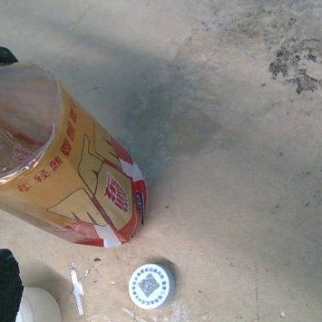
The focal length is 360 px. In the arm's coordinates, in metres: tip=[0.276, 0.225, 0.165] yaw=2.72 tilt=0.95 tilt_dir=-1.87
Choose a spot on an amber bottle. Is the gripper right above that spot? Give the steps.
Amber bottle: pixel (38, 167)
Spot straight below the gripper: (233, 297)
Offset right in the image ≈ -0.070 m
Offset up in the image ≈ 0.046 m
Image right, in the arm's axes = (cos(yaw), sin(yaw)) = (cos(2.72), sin(2.72)) = (-0.912, 0.409)
Image up, in the arm's axes = (-sin(yaw), cos(yaw)) = (-0.409, -0.912)
Move = offset right × image right + offset up × image up = -0.070 × (-0.912, 0.409) + 0.046 × (-0.409, -0.912) = (0.045, -0.071) m
Goal = tip + move = (0.276, 0.225) + (0.045, -0.071) = (0.321, 0.154) m
Distance to move = √(0.045² + (-0.071)²) = 0.084 m
Lined up (within 0.02 m)? 0.084 ≥ 0.02, so no
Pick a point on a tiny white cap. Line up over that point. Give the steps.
Tiny white cap: pixel (152, 285)
Spot straight below the gripper: (233, 297)
Offset right in the image ≈ -0.054 m
Offset up in the image ≈ 0.008 m
Image right, in the arm's axes = (cos(yaw), sin(yaw)) = (cos(2.72), sin(2.72)) = (-0.912, 0.409)
Image up, in the arm's axes = (-sin(yaw), cos(yaw)) = (-0.409, -0.912)
Move = offset right × image right + offset up × image up = -0.054 × (-0.912, 0.409) + 0.008 × (-0.409, -0.912) = (0.046, -0.029) m
Goal = tip + move = (0.276, 0.225) + (0.046, -0.029) = (0.322, 0.196) m
Distance to move = √(0.046² + (-0.029)²) = 0.054 m
Lined up already (within 0.02 m)? 0.054 ≥ 0.02, so no
